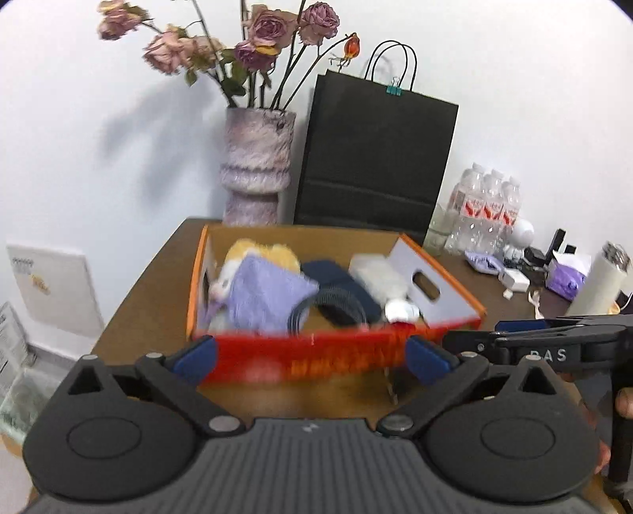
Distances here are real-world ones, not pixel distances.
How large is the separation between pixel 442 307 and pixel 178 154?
0.583 metres

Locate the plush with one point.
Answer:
(260, 253)

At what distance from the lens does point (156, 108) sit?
19.76 inches

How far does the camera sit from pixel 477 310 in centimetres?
32.3

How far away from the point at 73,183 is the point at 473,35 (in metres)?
1.023

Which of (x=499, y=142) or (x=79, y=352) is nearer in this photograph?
(x=499, y=142)

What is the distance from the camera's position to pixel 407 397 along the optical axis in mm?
280

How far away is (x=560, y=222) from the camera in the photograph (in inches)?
26.42

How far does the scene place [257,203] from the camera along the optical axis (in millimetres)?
513

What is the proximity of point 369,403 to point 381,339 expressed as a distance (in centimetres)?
6.9

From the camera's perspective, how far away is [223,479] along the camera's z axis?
1.62 inches

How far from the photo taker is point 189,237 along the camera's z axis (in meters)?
0.517

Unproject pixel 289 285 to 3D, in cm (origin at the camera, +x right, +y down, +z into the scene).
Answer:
(-2.7, 2.4, 34.5)

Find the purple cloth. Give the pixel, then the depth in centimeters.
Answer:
[269, 297], 32.4 centimeters

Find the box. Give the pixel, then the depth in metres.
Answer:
(454,285), 0.367 metres

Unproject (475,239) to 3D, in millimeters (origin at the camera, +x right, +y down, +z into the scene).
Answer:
(400, -62, 648)

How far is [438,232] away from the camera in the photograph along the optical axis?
23.85 inches

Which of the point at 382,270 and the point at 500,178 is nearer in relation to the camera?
the point at 382,270

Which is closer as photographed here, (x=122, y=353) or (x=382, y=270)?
(x=122, y=353)

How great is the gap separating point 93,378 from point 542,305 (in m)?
0.721
